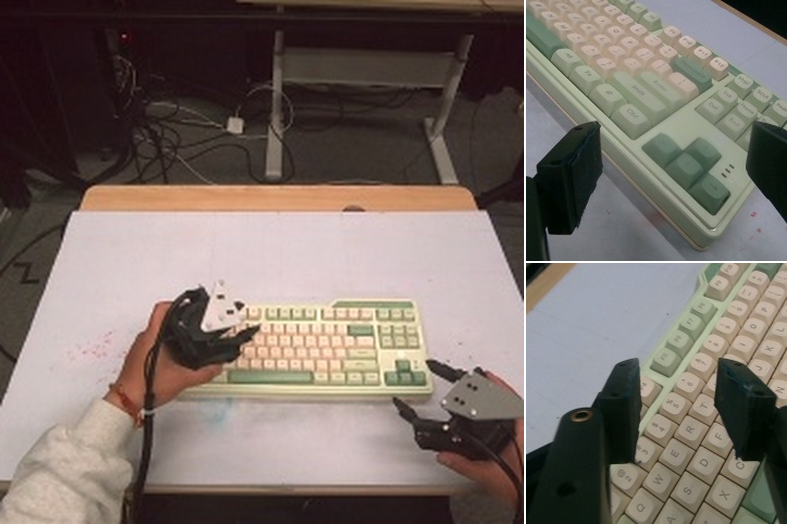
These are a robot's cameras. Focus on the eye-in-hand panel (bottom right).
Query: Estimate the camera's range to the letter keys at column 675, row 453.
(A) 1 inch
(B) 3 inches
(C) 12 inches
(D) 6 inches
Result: (D) 6 inches
